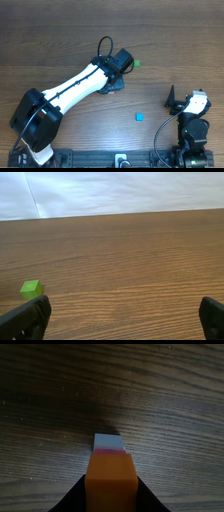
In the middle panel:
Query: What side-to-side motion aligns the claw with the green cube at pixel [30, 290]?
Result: 0.178 m left
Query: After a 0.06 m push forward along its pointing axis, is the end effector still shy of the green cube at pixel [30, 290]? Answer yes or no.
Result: Yes
